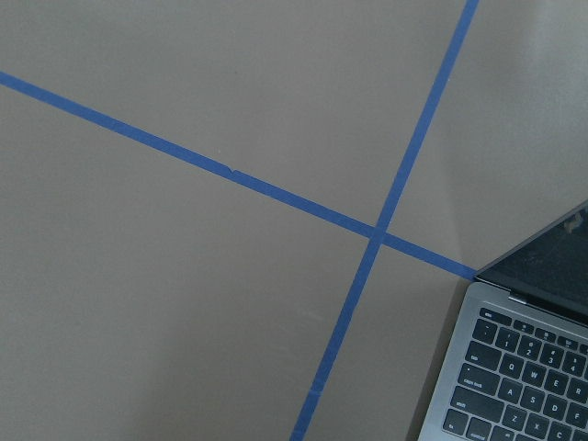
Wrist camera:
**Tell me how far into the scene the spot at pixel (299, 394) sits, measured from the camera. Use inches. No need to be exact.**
Approx. 14 in

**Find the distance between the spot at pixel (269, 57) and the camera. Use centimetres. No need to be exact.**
Approx. 37 cm

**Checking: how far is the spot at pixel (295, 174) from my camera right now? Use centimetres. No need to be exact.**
Approx. 36 cm

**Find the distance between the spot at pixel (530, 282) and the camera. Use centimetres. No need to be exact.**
Approx. 33 cm

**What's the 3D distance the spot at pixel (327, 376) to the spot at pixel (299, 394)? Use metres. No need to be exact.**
Approx. 0.03 m

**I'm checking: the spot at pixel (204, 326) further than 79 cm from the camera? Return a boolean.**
False

